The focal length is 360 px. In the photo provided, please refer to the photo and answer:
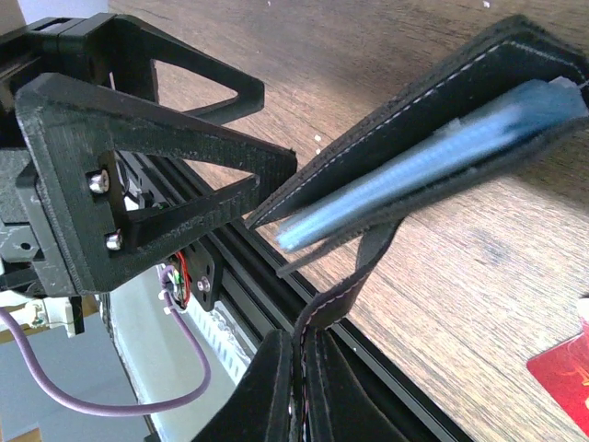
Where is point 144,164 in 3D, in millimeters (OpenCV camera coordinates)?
(-183, -70, 441)

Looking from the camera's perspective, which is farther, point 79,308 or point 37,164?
point 79,308

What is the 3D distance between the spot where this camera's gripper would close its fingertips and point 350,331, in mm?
143

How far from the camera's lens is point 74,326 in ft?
3.99

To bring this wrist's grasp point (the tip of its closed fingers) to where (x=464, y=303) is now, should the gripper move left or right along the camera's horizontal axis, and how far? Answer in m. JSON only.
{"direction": "right", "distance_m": 0.075}

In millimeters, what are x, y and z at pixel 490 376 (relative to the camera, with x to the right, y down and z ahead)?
(87, 68, 157)

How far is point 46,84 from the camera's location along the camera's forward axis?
3.43 inches

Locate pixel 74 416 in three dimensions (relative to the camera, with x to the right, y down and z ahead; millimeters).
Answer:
(-1781, 1594, 2893)

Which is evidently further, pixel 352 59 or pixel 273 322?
pixel 273 322

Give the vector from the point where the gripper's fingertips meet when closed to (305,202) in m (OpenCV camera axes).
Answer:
(0.002, -0.040, 0.020)

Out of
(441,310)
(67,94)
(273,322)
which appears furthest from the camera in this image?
(273,322)

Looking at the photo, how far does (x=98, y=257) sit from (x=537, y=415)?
0.579 ft

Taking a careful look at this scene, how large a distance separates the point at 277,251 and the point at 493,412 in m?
0.16

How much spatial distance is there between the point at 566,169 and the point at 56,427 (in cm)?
374.0

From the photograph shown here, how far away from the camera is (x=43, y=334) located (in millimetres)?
3297

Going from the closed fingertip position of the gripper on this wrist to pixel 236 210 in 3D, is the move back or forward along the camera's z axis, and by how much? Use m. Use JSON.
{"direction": "forward", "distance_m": 0.034}

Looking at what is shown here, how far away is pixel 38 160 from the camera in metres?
0.09

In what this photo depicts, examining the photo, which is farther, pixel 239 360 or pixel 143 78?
pixel 239 360

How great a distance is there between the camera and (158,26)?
35.0 cm

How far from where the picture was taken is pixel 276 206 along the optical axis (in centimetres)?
11.8

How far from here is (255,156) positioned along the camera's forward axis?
120 mm

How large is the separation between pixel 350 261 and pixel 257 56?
0.491 ft

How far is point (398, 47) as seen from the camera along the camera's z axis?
162 mm

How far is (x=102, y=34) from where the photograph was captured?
0.496 ft

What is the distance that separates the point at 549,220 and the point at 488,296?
4.0 cm

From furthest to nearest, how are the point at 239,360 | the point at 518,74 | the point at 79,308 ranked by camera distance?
the point at 79,308
the point at 239,360
the point at 518,74

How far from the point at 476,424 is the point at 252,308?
183 millimetres
